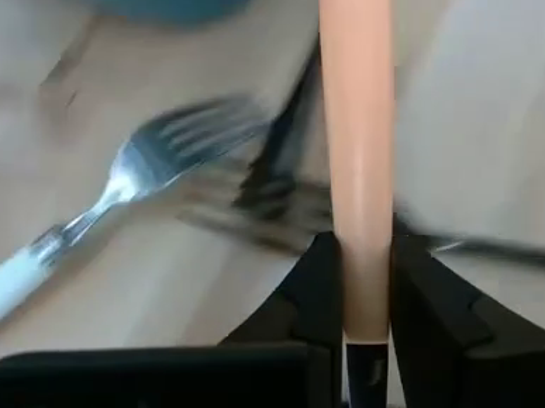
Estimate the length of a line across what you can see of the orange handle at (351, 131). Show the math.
Physical span ≈ 1.5 cm
Edges: (327, 133), (393, 130)
Span in the image = √((393 - 327)² + (133 - 130)²) = 66 px
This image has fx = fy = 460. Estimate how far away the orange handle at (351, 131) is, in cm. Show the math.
Depth = focal length × physical span / span in the image = 460 × 1.5 / 66 = 10.5 cm
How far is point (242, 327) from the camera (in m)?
0.07
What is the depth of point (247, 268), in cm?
14.2
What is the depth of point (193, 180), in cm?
15.3
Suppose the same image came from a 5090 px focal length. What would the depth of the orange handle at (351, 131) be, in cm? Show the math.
Depth = focal length × physical span / span in the image = 5090 × 1.5 / 66 = 115.7 cm
